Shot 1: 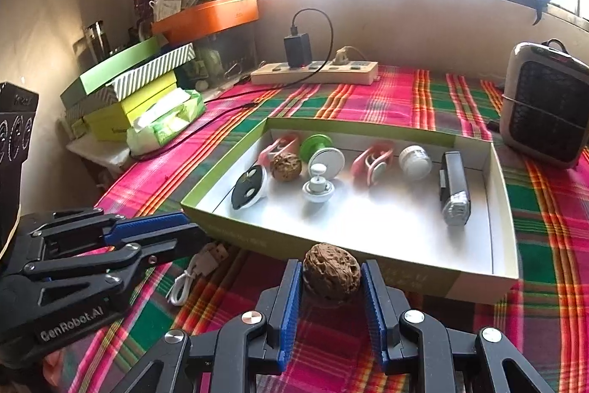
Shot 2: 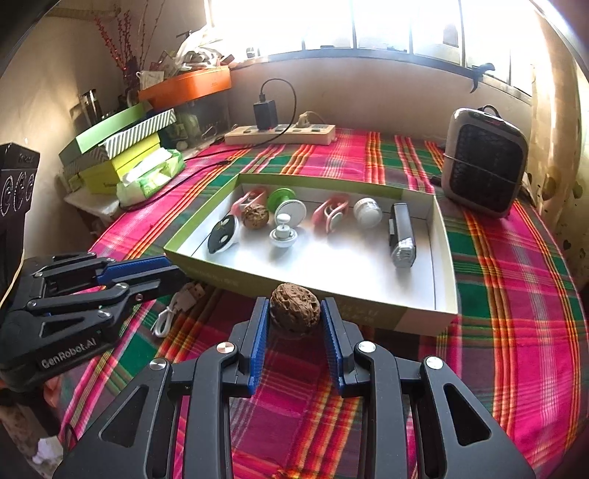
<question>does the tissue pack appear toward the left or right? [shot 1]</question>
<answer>left</answer>
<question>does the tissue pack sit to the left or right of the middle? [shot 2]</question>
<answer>left</answer>
